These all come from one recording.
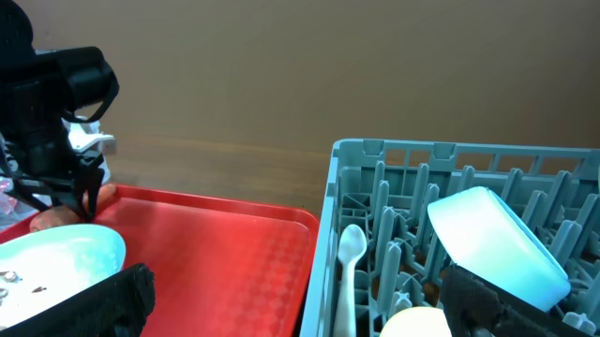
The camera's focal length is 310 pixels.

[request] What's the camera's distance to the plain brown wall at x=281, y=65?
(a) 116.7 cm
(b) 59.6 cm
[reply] b
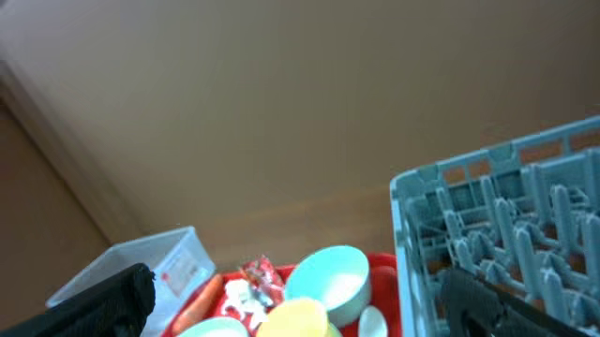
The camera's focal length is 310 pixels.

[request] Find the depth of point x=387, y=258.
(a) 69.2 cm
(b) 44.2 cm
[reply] b
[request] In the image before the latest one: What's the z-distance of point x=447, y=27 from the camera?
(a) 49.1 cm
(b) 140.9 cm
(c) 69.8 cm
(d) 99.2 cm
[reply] a
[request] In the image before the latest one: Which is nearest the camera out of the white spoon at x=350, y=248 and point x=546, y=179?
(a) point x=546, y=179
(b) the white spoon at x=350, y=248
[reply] b
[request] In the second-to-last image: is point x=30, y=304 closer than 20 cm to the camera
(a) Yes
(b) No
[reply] b
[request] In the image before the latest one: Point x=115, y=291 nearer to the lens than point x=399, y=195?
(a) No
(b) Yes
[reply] b
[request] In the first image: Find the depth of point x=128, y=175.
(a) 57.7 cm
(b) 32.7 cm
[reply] a
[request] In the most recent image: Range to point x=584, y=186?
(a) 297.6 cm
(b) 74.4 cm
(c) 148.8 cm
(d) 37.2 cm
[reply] d
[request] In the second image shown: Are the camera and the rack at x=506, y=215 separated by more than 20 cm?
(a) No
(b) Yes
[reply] b
